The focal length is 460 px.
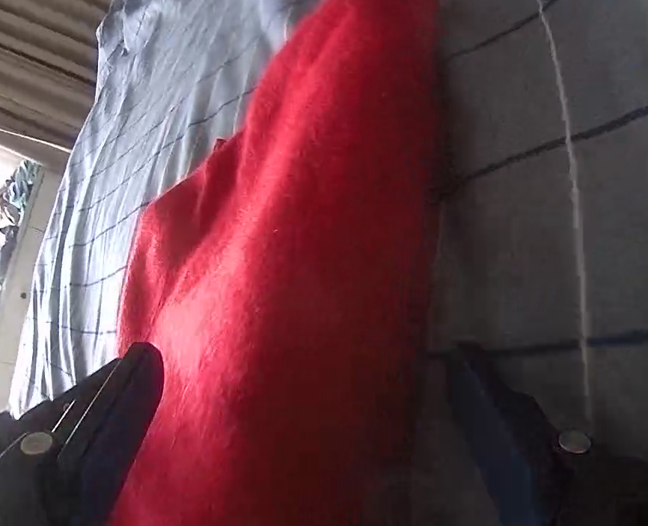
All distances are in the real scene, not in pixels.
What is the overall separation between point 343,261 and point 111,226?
0.353 meters

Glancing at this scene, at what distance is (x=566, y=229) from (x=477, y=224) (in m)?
0.025

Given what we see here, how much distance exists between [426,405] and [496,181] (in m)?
0.060

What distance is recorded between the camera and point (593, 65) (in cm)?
9.5

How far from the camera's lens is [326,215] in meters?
0.115

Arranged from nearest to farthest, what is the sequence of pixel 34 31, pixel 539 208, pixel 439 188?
pixel 539 208
pixel 439 188
pixel 34 31

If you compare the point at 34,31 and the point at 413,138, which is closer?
the point at 413,138

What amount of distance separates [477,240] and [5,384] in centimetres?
199.9

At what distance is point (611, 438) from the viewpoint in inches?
2.88

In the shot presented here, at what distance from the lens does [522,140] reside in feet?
0.358

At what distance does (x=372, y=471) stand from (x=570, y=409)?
49 millimetres

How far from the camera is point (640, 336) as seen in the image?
7.5 centimetres

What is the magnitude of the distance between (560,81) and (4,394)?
80.15 inches

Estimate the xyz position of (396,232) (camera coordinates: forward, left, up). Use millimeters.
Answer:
(114, -18, 8)

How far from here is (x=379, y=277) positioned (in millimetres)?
112

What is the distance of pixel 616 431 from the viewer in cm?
7.3

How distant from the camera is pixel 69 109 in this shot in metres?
1.692

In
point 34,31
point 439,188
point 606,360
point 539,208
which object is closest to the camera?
point 606,360

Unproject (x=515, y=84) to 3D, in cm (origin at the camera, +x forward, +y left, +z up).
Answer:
(11.4, -5.4, 4.9)

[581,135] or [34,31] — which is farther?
[34,31]

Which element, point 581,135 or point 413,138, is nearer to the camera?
point 581,135

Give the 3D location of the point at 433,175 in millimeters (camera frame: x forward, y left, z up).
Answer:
(124, -31, 24)

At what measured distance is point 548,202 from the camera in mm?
100
